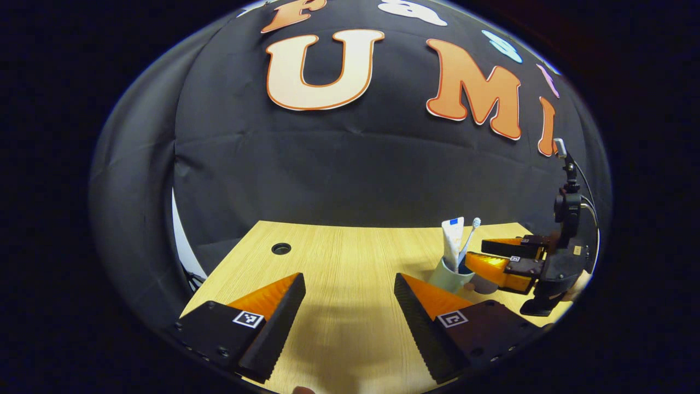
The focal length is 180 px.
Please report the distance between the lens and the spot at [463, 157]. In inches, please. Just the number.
16.5
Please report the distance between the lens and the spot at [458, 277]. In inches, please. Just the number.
9.2
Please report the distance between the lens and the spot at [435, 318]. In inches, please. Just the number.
2.6
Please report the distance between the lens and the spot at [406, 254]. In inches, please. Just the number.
17.6
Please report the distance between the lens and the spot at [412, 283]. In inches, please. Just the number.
4.8
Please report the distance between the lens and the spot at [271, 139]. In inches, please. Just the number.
15.7
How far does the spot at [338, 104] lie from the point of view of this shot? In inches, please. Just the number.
14.0
